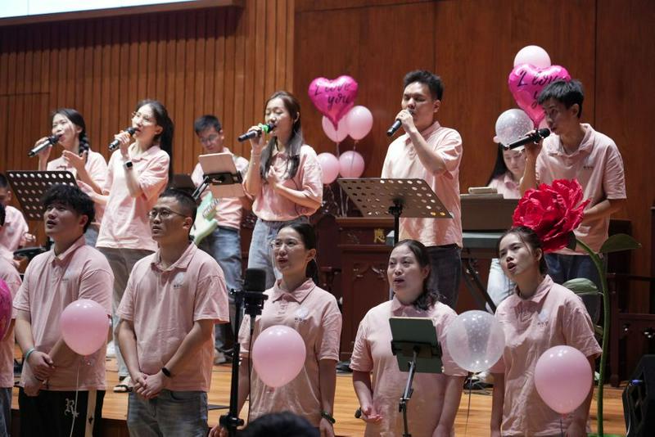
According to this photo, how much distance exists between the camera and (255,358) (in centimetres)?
626

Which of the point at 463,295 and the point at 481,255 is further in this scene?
the point at 463,295

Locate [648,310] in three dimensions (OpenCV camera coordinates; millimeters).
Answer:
(2138, 614, 11994)

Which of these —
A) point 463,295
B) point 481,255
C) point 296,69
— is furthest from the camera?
point 296,69

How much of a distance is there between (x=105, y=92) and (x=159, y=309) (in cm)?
1008

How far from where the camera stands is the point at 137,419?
6.91m

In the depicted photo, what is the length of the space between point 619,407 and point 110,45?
8879mm

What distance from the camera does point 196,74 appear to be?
16.1 meters

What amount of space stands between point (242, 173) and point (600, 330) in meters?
5.82

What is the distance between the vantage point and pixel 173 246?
23.4 ft

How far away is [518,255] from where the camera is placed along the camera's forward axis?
20.8 ft

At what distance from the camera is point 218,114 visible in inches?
623

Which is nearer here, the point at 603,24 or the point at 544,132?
the point at 544,132

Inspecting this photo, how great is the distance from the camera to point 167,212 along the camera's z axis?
7.18 metres

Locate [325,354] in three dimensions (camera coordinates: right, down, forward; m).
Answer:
(-0.01, 0.51, 6.68)

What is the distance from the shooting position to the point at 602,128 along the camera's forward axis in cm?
1265

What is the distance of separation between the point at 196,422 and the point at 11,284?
1.60 meters

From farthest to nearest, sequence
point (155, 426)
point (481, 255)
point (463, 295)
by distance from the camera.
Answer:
point (463, 295), point (481, 255), point (155, 426)

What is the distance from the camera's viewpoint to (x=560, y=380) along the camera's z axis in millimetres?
5702

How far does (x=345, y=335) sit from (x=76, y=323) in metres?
5.17

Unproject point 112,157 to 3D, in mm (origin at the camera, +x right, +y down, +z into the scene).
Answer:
(-1190, -338, 9957)

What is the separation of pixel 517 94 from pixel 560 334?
4.10m
